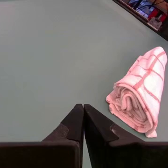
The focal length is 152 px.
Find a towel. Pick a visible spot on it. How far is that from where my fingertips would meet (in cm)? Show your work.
Where the fingertips would meet: pixel (82, 112), depth ≈ 11.0 cm
Towel: pixel (142, 91), depth ≈ 22.6 cm
Forward = object depth - fingertip depth = 22.6 - 11.0 = 11.6 cm
Right of the fingertips ≈ 10.0 cm
Down from the fingertips ≈ -1.1 cm
Straight-line distance = √(forward² + right² + down²) = √(11.6² + 10.0² + (-1.1)²) = 15.4 cm
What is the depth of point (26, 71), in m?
0.230
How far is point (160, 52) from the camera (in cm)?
29.9
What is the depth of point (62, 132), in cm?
6.6
